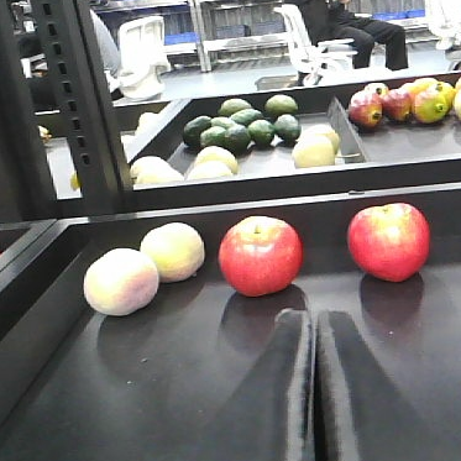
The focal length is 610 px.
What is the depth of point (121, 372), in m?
0.615
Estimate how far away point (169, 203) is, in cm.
91.9
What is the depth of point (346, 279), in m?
0.743
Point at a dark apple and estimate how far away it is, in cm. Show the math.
Pixel: (391, 234)
Edges: (347, 242), (429, 242)
Size in the image = 429 - 347 = 82 px
True size ≈ 9.4 cm
Depth = focal length · true size / size in the image = 610 · 9.4 / 82 = 69.9 cm
